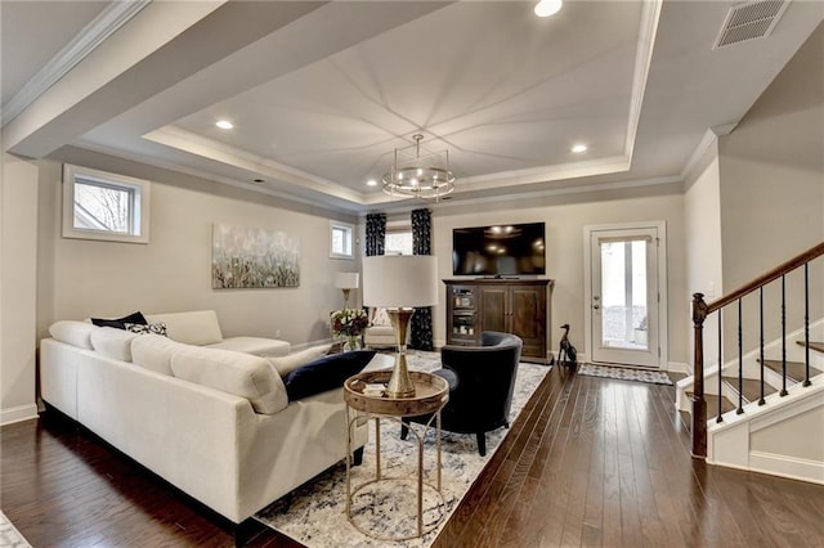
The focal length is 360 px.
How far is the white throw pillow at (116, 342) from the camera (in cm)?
256.8
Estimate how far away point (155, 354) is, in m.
2.268
